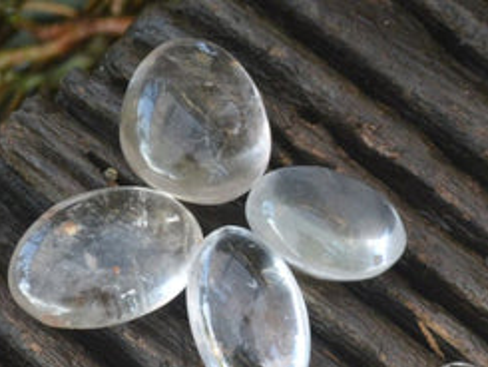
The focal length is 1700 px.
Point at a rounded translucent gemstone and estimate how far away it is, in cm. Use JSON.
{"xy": [104, 258], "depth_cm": 28.9}
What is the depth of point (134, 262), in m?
0.290
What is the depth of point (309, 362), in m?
0.296
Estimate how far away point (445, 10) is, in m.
0.313
